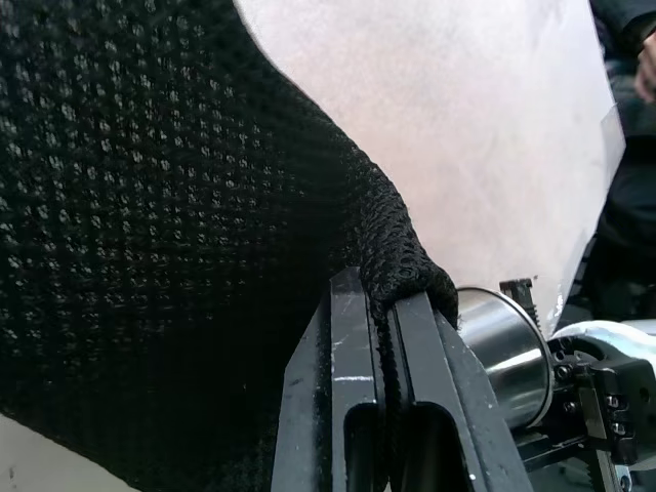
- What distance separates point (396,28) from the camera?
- It's roughly 22.1 centimeters from the lens.
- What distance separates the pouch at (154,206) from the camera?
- It's roughly 8.7 centimeters from the lens.
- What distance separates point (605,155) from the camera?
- It's roughly 45.4 centimeters from the lens.
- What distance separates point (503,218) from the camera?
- It's roughly 29.4 centimeters from the lens.
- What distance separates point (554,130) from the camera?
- It's roughly 35.6 centimeters from the lens.
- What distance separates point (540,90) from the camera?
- It's roughly 33.7 centimeters from the lens.
